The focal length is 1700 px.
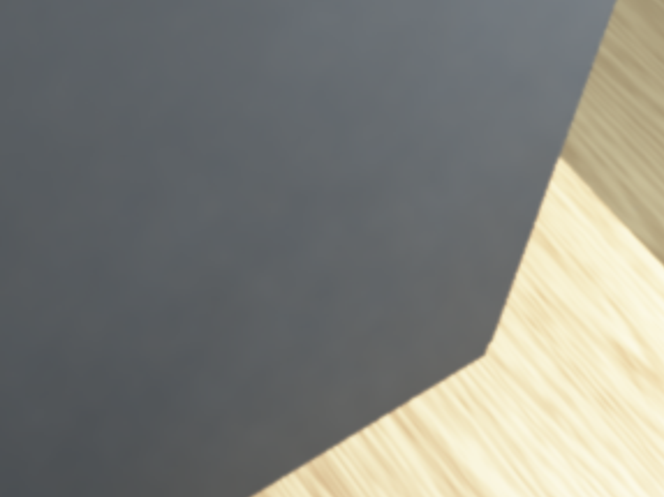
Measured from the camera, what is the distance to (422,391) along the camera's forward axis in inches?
27.65

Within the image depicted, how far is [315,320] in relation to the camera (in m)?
0.587

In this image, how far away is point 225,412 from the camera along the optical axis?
0.592m

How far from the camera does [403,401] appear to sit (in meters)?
0.696

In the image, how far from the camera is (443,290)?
642 millimetres

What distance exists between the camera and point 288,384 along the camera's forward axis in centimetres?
61.0

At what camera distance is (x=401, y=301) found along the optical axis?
2.048 ft

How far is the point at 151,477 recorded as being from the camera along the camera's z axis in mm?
590

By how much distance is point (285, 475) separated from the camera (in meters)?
0.668
